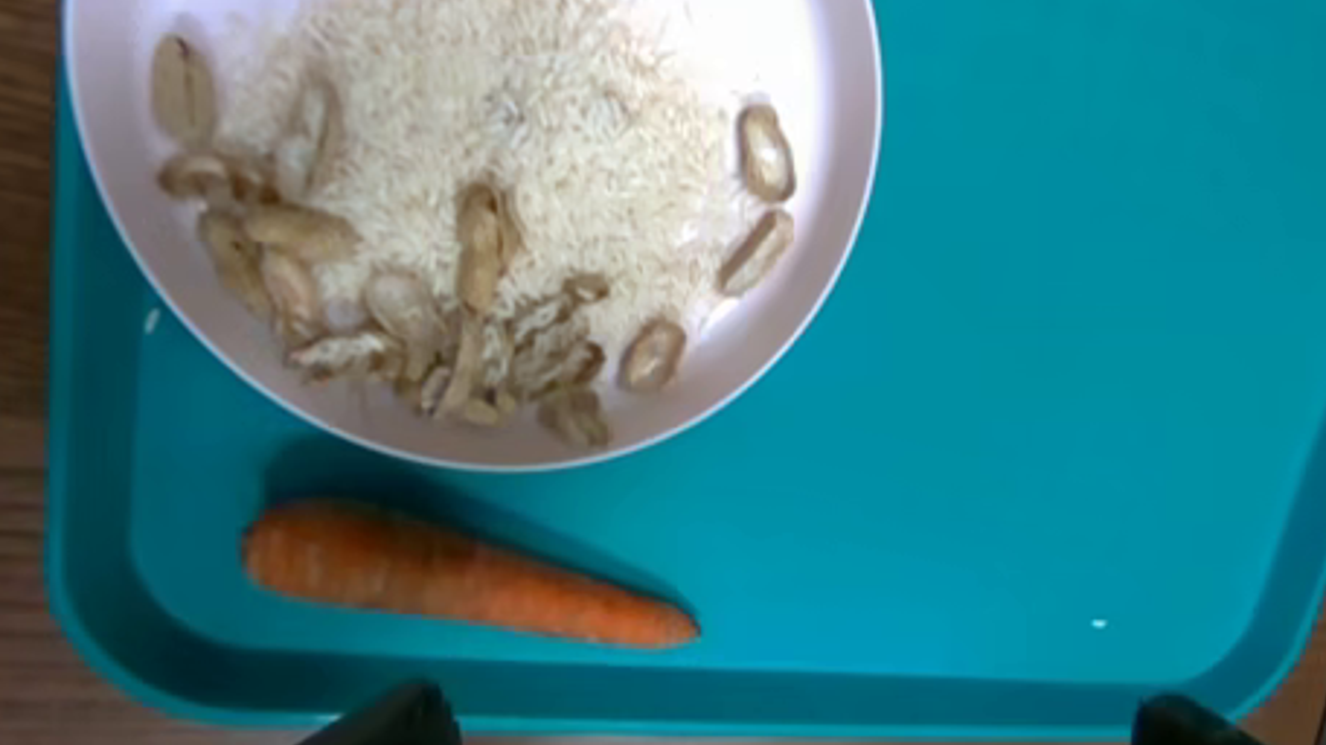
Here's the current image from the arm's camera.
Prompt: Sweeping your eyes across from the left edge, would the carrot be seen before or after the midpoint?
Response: before

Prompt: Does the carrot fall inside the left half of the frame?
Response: yes

